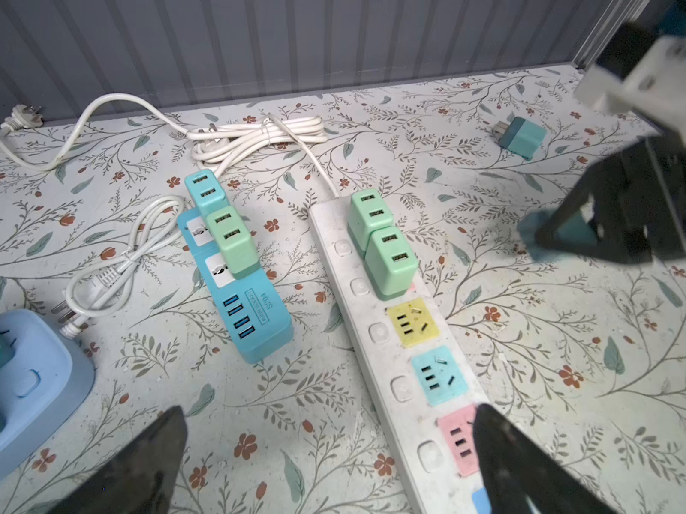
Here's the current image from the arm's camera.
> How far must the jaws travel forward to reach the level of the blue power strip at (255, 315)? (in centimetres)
13.5cm.
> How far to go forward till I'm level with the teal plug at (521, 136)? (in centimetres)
35.1cm.
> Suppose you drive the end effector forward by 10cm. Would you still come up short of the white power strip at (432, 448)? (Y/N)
N.
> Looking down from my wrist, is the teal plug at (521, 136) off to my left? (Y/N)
N.
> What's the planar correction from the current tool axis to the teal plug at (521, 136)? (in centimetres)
26.4cm to the right, then 4.9cm up.
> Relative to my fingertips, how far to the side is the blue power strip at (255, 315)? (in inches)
2.3in to the left.
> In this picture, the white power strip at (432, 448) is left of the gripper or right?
Right.
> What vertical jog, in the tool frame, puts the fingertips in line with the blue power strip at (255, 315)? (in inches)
2.4in down.
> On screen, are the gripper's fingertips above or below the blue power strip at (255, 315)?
Below.
